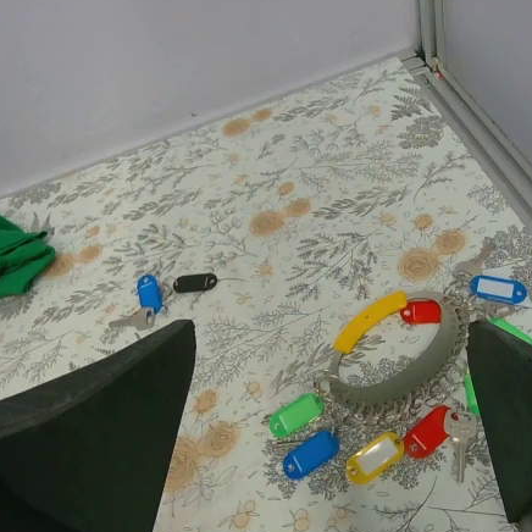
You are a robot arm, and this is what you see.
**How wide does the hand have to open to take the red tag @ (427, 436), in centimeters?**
2.3 cm.

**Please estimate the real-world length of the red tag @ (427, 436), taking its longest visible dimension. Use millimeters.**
40 mm.

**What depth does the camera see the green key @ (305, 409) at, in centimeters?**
39.5 cm.

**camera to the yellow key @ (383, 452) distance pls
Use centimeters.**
36.3 cm.

